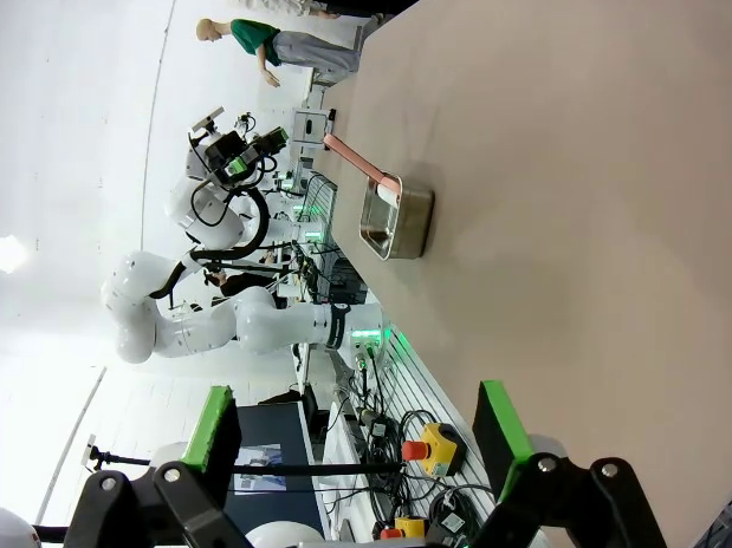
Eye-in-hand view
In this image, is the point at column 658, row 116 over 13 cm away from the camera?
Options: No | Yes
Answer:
Yes
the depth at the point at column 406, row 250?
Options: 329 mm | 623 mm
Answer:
623 mm
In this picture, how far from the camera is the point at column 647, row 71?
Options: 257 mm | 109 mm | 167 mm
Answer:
257 mm
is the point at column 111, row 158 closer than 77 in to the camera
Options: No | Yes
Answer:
No
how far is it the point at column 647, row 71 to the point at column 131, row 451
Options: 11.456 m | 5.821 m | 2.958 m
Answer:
2.958 m
